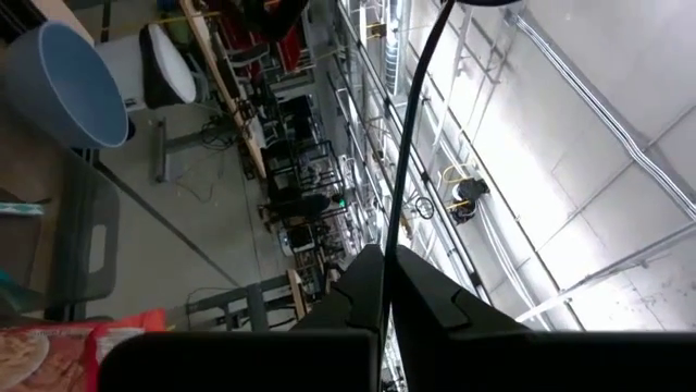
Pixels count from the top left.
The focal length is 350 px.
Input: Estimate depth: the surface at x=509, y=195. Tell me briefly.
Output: About 3.6 m.
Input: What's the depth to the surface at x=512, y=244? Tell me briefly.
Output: 3.7 m or so.
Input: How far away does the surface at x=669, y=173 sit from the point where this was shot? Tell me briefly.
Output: Around 2.0 m.
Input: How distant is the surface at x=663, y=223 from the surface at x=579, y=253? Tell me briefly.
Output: Just about 0.8 m.
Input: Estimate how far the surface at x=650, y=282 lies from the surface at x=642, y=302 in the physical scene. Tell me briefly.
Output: Around 0.2 m.
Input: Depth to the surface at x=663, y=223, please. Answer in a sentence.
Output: It's 2.2 m away.
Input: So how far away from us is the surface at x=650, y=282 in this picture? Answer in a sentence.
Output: The surface at x=650, y=282 sits about 2.3 m away.
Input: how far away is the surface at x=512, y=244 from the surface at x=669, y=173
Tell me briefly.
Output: About 1.7 m, straight-line.
